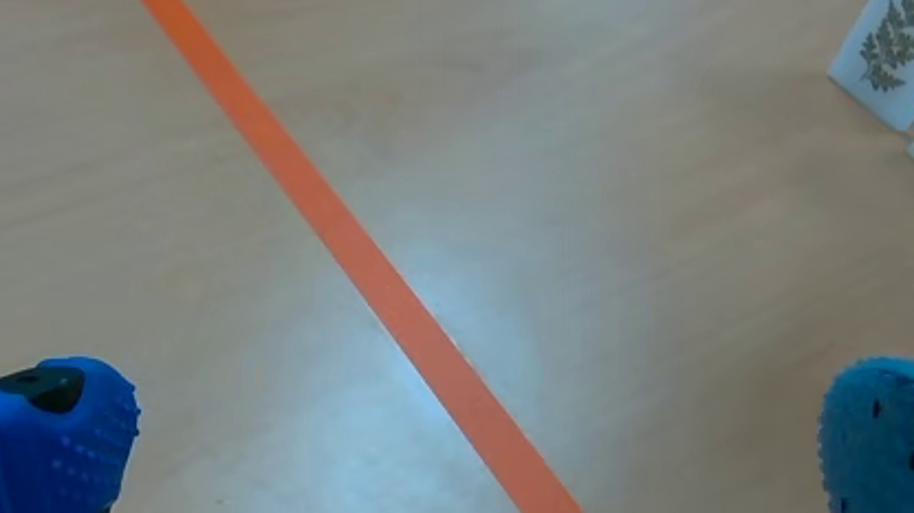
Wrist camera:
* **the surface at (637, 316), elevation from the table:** 0.0 cm
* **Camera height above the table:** 28.1 cm
